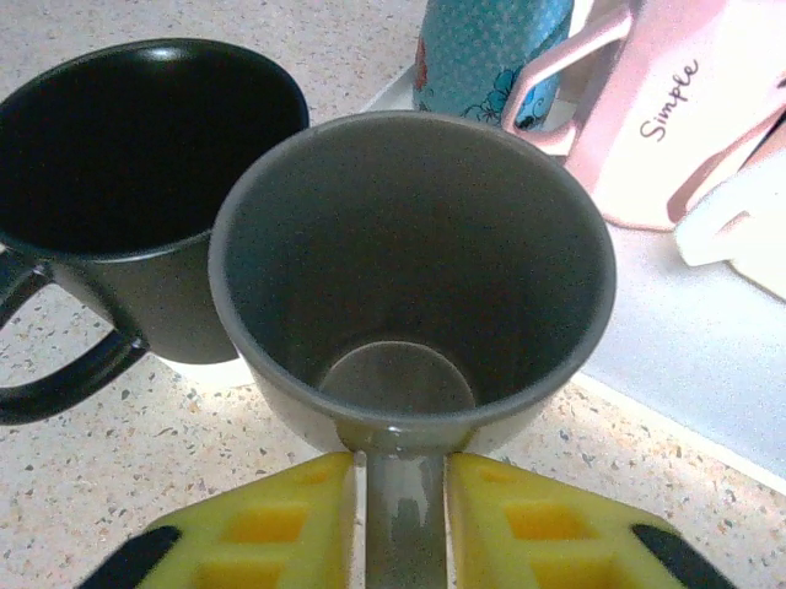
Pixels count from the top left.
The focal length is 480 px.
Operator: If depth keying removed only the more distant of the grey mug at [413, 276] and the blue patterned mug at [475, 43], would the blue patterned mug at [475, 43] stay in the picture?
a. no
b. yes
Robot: a. no
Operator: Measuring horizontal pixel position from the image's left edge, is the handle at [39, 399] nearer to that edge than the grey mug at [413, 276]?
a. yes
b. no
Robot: a. yes
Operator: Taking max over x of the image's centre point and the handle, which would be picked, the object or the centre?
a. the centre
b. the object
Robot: a. the centre
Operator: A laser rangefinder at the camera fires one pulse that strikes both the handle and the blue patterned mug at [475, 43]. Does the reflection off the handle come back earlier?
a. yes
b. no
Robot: a. yes
